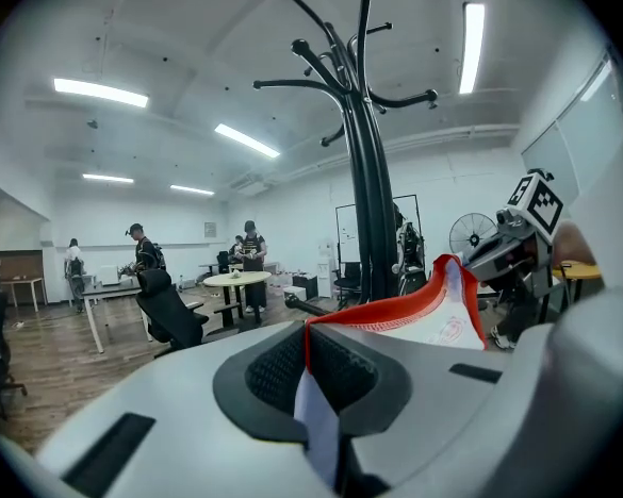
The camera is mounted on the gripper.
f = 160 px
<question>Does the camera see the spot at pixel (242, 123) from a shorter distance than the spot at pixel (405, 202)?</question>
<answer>no</answer>
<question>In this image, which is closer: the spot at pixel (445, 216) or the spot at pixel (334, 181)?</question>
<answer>spot at pixel (445, 216)</answer>
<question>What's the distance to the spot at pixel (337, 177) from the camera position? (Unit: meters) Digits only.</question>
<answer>3.42</answer>
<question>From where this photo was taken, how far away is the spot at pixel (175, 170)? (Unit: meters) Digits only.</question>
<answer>3.17</answer>
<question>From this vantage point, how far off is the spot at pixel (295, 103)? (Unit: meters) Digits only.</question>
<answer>2.28</answer>
